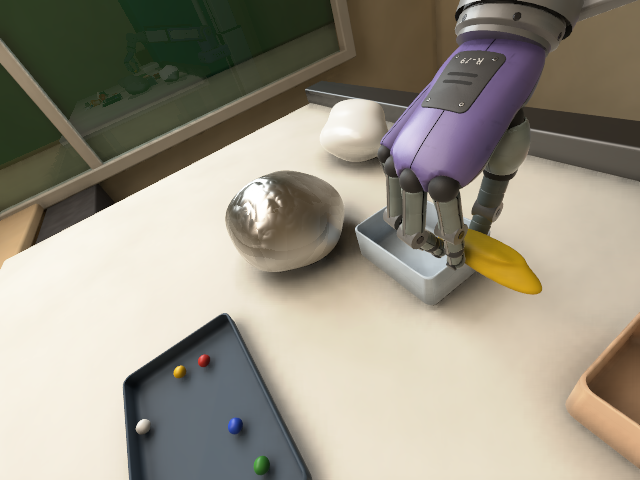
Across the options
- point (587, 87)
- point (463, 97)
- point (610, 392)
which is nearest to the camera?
point (463, 97)

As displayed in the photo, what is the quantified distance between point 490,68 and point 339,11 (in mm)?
1816

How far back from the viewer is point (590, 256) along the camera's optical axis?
335 millimetres

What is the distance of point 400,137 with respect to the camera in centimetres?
20.1

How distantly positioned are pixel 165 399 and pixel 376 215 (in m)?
0.337

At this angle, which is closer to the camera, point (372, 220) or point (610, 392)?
point (610, 392)

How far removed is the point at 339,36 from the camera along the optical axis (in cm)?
170.7

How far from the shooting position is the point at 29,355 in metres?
0.476

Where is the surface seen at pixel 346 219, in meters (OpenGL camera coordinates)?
(0.043, 0.034, -0.502)

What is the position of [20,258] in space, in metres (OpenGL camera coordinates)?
(-0.730, -0.045, -0.748)

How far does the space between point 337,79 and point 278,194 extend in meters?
1.770

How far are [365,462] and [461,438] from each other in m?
0.081

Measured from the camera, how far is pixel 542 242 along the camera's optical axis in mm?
365

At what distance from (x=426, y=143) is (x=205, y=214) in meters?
0.557

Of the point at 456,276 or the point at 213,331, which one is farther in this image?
the point at 213,331

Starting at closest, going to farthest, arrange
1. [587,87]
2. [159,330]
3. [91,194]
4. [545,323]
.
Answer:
1. [545,323]
2. [159,330]
3. [91,194]
4. [587,87]

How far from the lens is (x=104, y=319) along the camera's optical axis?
48.9cm

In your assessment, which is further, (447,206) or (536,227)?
(536,227)

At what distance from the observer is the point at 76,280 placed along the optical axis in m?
0.599

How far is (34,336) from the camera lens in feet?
1.663

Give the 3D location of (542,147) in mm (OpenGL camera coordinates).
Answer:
(337, 140, -465)

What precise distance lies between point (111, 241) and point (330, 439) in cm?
64.4

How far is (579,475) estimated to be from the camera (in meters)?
0.216
